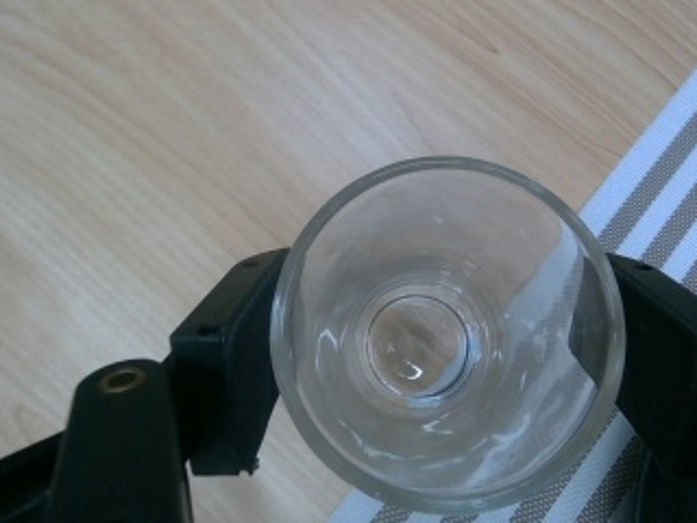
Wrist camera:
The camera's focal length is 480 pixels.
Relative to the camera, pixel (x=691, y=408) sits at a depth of 2.6in.
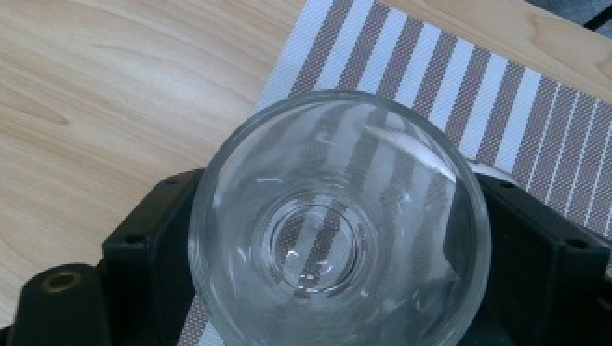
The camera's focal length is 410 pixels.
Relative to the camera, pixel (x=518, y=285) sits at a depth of 3.1in.
